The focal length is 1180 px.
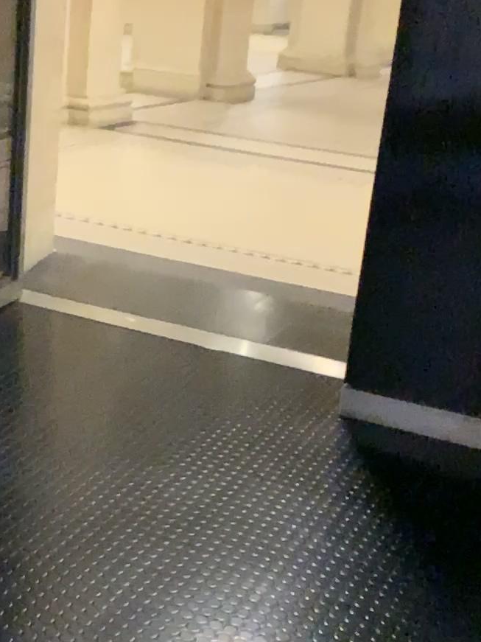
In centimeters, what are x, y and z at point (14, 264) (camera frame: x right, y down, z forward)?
(-84, -21, 430)

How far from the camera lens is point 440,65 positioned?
129 inches

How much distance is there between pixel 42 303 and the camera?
14.3 feet

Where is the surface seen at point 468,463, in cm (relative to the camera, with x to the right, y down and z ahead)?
(64, 40, 338)

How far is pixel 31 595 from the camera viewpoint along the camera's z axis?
2560mm

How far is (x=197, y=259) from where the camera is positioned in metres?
4.94

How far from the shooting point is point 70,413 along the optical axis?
3.44m

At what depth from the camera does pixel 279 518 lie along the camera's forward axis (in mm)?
2998

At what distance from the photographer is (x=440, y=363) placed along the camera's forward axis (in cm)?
349

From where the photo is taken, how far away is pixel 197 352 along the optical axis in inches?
157

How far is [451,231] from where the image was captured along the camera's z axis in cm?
337
